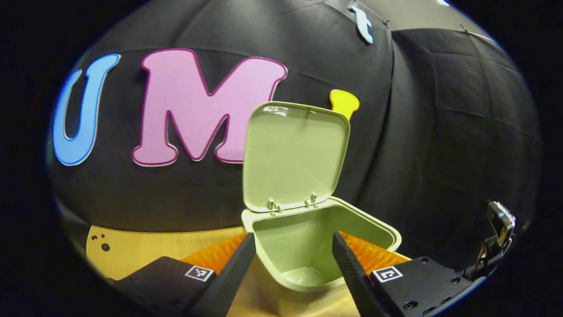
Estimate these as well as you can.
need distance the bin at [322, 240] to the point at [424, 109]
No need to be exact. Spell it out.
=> Seventy-four centimetres
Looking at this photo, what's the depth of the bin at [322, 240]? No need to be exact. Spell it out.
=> Thirty-three centimetres
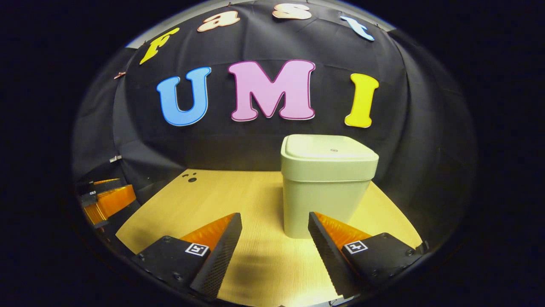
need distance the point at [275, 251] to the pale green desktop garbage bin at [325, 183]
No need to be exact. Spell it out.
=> Twenty-seven centimetres
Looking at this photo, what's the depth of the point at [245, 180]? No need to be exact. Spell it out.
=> Seventy centimetres
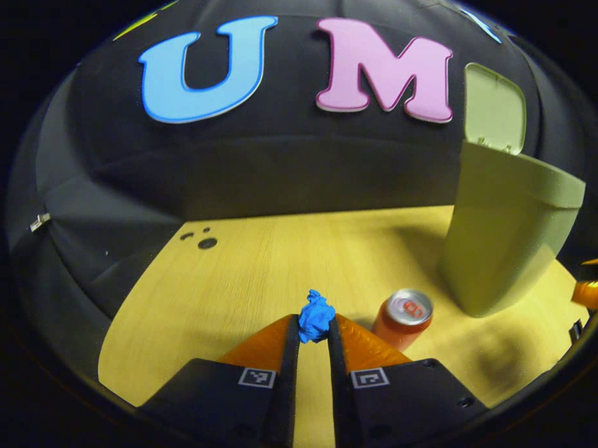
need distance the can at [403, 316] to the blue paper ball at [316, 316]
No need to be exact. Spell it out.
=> Ten centimetres
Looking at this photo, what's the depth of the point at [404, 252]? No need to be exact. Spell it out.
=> Forty-two centimetres
